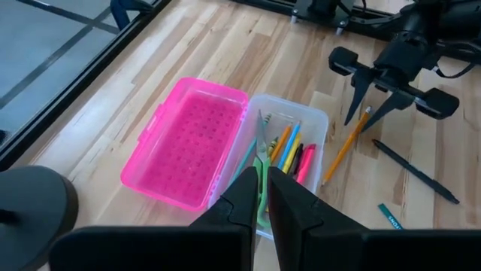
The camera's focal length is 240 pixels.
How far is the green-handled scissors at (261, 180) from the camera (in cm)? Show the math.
True size ~ 18.1 cm
Opposite edges: (261, 116), (261, 226)
Apparent size = 226 - 116 = 110 px
Depth = focal length * true size / apparent size = 240 * 18.1 / 110 = 39.5 cm
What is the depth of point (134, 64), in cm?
50.7
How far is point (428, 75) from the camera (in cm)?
51.2
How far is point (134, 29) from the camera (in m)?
0.542
